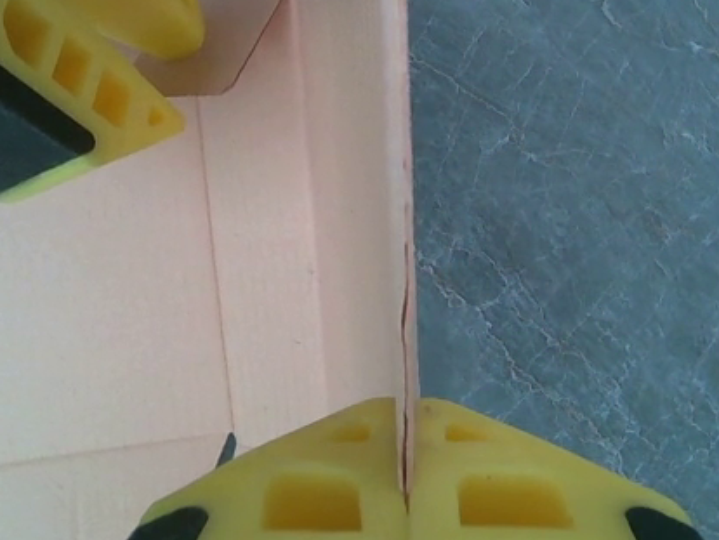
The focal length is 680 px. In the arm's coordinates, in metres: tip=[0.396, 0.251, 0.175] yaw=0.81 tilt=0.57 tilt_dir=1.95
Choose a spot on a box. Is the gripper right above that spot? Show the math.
Box: at (65, 348)
Where the gripper would land: (308, 306)
Error right in the picture ≈ -0.076 m
Error up in the picture ≈ -0.012 m
Picture right, in the arm's axes = (cos(yaw), sin(yaw)) = (cos(0.81), sin(0.81)) = (0.689, 0.724)
Picture up, in the arm's axes = (-sin(yaw), cos(yaw)) = (-0.724, 0.689)
Move = error right × picture right + error up × picture up = -0.076 × (0.689, 0.724) + (-0.012) × (-0.724, 0.689) = (-0.044, -0.063) m
New position = tip + move = (0.396, 0.251) + (-0.044, -0.063) = (0.352, 0.188) m
Distance to move = √((-0.044)² + (-0.063)²) = 0.077 m
Lined up (within 0.02 m)? 0.077 ≥ 0.02, so no
